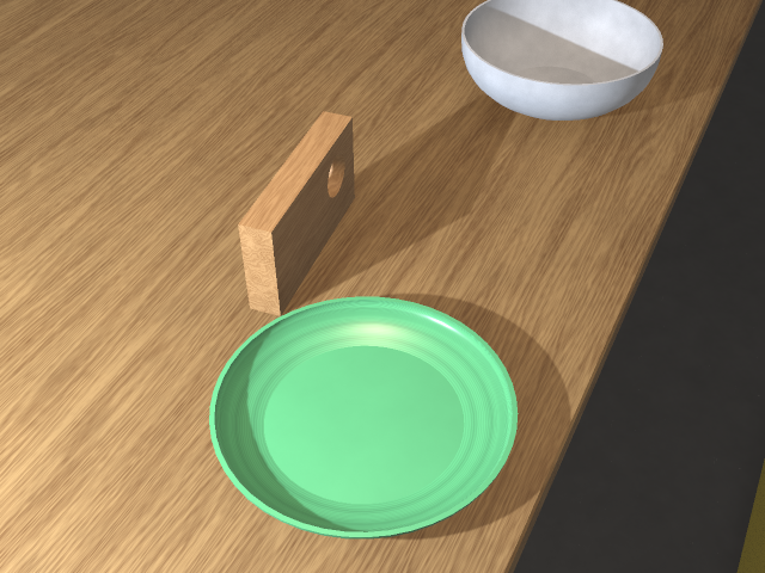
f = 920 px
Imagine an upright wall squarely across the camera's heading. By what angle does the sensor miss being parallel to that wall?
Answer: Approximately 43°.
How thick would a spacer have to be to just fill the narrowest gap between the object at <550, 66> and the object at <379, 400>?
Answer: Approximately 27.7 cm.
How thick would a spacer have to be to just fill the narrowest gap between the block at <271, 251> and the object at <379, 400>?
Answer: Approximately 2.0 cm.
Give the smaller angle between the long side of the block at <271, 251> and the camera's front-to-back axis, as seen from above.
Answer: Approximately 20°.
